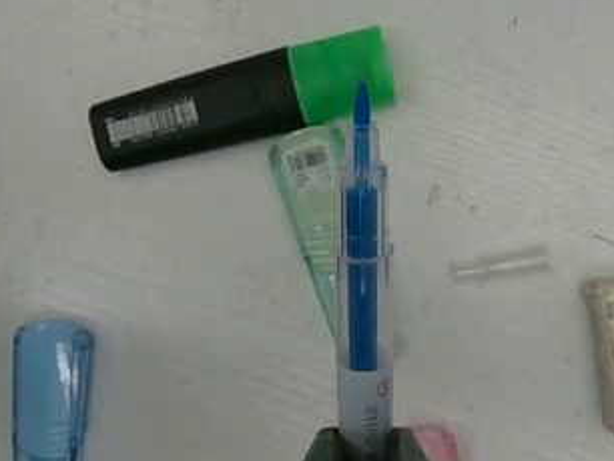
[INFO] lens-to-spot at <109, 373> distance: 295mm.
[INFO] the spot at <598, 227> camera distance: 272mm.
[INFO] camera range to the spot at <291, 31>: 286mm.
[INFO] the spot at <231, 151> camera depth: 289mm.
[INFO] the spot at <456, 143> z distance from camera: 279mm.
